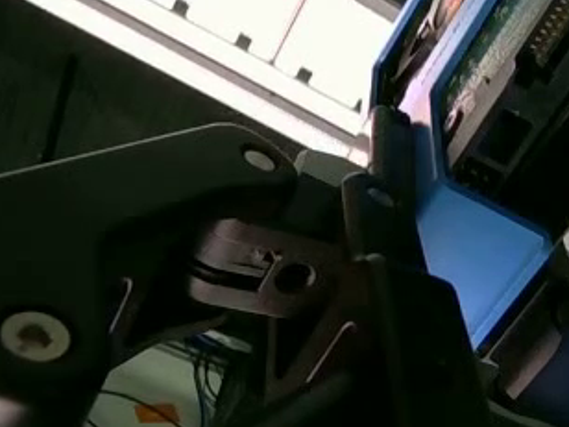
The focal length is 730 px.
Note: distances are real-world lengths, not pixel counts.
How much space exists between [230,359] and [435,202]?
4.214ft

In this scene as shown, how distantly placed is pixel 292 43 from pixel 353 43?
36 millimetres

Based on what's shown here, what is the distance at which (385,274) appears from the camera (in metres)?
0.093

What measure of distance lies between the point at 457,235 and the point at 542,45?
0.117 ft

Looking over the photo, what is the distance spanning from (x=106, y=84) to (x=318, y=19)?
3.249 feet

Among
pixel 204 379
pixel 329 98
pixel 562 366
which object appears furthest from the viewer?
pixel 204 379

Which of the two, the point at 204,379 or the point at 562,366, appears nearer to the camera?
the point at 562,366

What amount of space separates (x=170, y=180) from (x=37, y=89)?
136.5cm

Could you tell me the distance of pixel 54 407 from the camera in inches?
2.72

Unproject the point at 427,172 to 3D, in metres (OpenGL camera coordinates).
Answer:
(0.026, 0.007, -0.132)

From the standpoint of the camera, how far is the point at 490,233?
0.126 m

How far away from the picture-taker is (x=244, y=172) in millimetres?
107

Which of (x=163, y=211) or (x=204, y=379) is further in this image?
(x=204, y=379)

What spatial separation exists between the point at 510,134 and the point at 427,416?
0.063m

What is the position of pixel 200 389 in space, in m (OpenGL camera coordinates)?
(-0.162, -0.347, -1.474)

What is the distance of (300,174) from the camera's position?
0.385 feet

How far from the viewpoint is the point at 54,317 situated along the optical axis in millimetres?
75

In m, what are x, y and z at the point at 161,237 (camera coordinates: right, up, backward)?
(-0.015, -0.003, -0.096)

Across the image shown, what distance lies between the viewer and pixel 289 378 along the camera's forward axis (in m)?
0.110

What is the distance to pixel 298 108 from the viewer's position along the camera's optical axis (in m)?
0.457

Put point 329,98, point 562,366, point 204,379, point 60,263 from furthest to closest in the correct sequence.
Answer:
point 204,379 → point 329,98 → point 562,366 → point 60,263

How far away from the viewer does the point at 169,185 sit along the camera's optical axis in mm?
99

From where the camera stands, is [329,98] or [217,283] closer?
[217,283]
